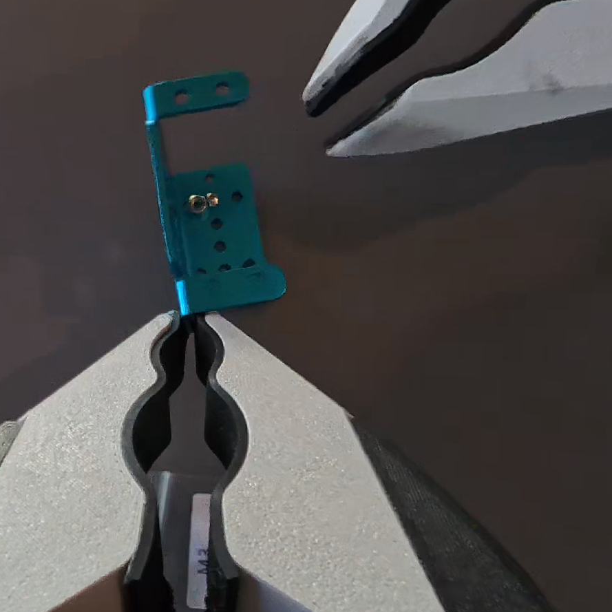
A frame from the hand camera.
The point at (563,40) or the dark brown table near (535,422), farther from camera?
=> the dark brown table near (535,422)
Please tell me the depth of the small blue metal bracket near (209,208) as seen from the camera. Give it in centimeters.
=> 16.1 centimetres
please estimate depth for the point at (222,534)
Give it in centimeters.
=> 7.2 centimetres
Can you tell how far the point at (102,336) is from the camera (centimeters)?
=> 15.6 centimetres
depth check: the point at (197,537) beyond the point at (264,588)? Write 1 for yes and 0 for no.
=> 1
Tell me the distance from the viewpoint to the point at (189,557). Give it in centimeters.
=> 14.0 centimetres
